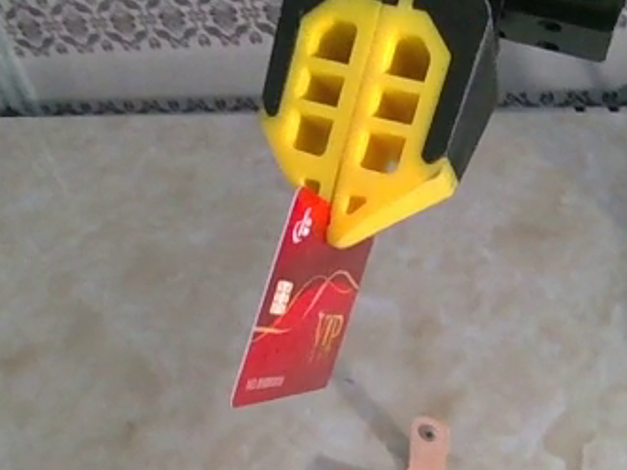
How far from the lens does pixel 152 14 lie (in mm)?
824

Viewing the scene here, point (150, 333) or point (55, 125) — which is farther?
point (55, 125)

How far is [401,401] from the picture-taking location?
0.484 m

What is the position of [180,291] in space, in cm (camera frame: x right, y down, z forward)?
(-10.8, 4.6, 59.8)

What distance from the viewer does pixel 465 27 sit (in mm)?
176

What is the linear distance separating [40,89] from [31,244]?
0.322 m

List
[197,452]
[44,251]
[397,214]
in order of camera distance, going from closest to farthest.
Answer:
1. [397,214]
2. [197,452]
3. [44,251]

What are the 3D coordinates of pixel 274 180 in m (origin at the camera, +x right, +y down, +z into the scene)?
(-0.036, -0.049, 0.691)

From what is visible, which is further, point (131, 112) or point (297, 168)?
point (131, 112)

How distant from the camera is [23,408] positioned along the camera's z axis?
1.736 ft

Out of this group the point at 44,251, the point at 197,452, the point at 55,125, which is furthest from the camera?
the point at 55,125

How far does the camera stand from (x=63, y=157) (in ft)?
2.564

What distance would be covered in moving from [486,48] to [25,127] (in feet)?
2.506

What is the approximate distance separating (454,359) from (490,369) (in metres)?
0.025

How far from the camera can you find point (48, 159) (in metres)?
0.787

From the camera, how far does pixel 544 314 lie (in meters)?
0.521

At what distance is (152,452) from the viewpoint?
0.483 metres

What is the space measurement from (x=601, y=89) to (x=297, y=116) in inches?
25.38

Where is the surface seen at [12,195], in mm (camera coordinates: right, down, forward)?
(-303, -39, 744)

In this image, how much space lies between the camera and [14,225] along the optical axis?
706 millimetres

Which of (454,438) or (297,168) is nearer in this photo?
(297,168)

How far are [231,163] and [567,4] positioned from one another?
541 millimetres

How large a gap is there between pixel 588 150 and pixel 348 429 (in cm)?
34.0
